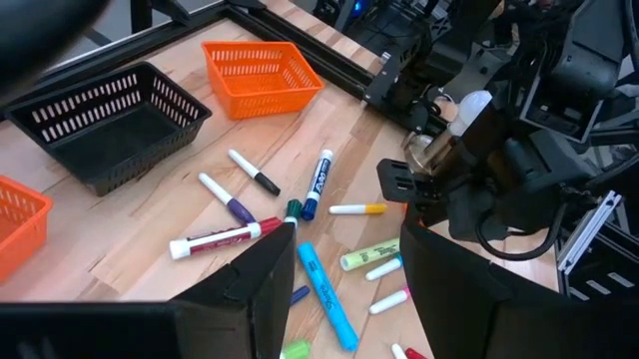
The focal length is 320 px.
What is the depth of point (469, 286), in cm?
6.7
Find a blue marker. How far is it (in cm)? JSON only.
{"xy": [322, 169], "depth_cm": 44.8}
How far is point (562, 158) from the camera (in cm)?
25.2
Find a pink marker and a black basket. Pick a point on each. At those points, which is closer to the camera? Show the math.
Pink marker: at (187, 245), depth: about 32.2 cm
Black basket: at (114, 123), depth: about 39.1 cm
Comparison: 32.2 < 39.1
Closer to the camera: pink marker
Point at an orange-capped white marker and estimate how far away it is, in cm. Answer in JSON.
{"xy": [375, 208], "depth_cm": 44.7}
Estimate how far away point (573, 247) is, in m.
0.53
